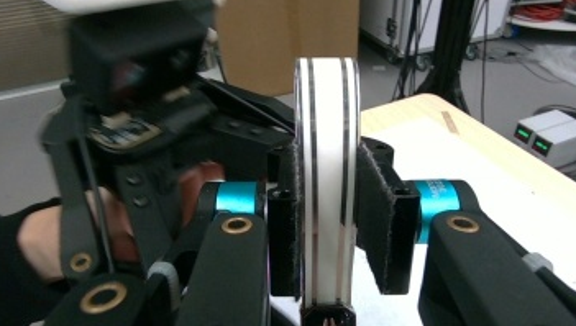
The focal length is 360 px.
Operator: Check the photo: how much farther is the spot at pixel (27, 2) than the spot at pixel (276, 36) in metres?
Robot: Close to 0.26 m.
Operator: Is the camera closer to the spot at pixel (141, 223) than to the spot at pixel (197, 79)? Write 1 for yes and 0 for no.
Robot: 1
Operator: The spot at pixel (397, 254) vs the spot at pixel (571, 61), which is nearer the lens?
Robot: The spot at pixel (397, 254) is the nearer one.
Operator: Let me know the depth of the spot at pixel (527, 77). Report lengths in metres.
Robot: Its depth is about 1.91 m.
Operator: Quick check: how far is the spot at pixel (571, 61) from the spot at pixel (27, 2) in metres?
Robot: Just about 3.13 m.
